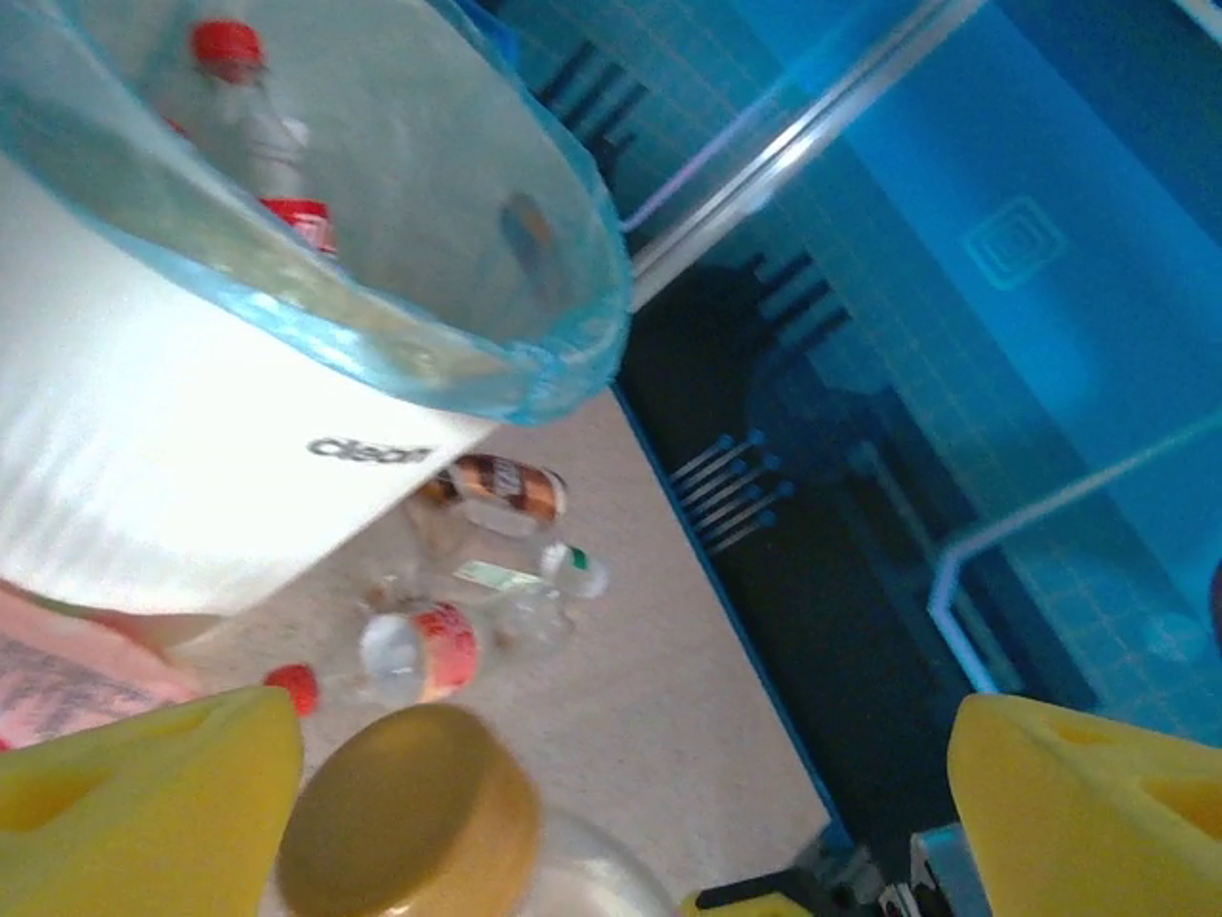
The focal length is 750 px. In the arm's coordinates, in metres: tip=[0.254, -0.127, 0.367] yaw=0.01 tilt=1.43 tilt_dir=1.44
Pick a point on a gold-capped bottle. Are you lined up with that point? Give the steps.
Gold-capped bottle: pixel (401, 818)
Where the gripper would land if it went straight down: (435, 830)
Error right in the picture ≈ -0.001 m
Error up in the picture ≈ 0.004 m
Picture right, in the arm's axes = (cos(yaw), sin(yaw)) = (cos(0.01), sin(0.01)) = (1.000, 0.010)
Picture up, in the arm's axes = (-sin(yaw), cos(yaw)) = (-0.010, 1.000)
Move = error right · picture right + error up · picture up = -0.001 · (1.000, 0.010) + 0.004 · (-0.010, 1.000) = (-0.001, 0.004) m
New position = tip + move = (0.254, -0.127) + (-0.001, 0.004) = (0.253, -0.123) m
Length of the move = √((-0.001)² + 0.004²) = 0.004 m
Lined up (within 0.02 m)? 0.004 < 0.02, so yes
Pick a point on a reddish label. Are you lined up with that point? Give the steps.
Reddish label: pixel (424, 650)
Where the gripper would land if it went straight down: (435, 830)
Error right in the picture ≈ 0.120 m
Error up in the picture ≈ 0.231 m
Picture right, in the arm's axes = (cos(yaw), sin(yaw)) = (cos(0.01), sin(0.01)) = (1.000, 0.010)
Picture up, in the arm's axes = (-sin(yaw), cos(yaw)) = (-0.010, 1.000)
Move = error right · picture right + error up · picture up = 0.120 · (1.000, 0.010) + 0.231 · (-0.010, 1.000) = (0.118, 0.232) m
New position = tip + move = (0.254, -0.127) + (0.118, 0.232) = (0.372, 0.105) m
Length of the move = √(0.118² + 0.232²) = 0.260 m
Lined up (within 0.02 m)? 0.260 ≥ 0.02, so no
